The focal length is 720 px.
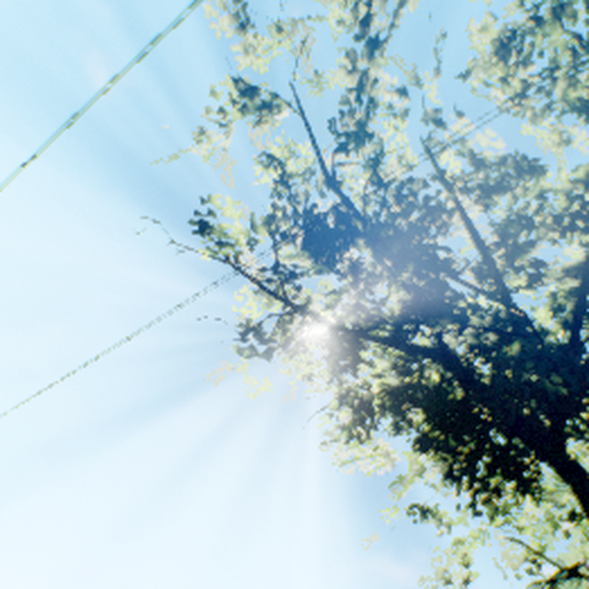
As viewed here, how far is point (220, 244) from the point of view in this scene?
1307cm

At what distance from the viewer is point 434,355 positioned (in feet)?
43.2

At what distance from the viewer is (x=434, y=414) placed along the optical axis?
13797mm

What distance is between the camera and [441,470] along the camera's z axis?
1409 cm

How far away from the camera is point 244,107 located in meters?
13.3

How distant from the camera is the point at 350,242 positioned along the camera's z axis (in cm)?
1392

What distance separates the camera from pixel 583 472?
10.8 m

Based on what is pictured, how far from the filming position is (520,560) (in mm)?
14724

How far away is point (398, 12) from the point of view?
1200 cm

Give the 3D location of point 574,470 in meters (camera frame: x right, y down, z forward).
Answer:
(4.28, 2.70, 10.82)
